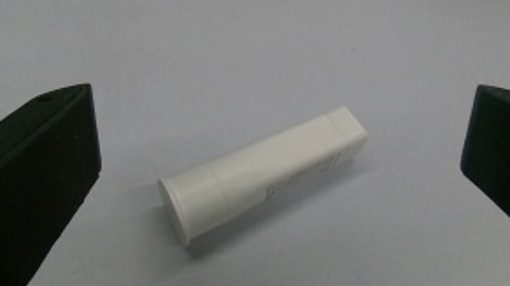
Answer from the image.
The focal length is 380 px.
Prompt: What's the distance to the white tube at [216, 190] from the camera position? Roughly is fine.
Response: The camera is 143 millimetres from the white tube at [216, 190].

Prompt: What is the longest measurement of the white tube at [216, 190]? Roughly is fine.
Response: Probably 90 millimetres.

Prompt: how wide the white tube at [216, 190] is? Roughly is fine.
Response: About 22 millimetres.

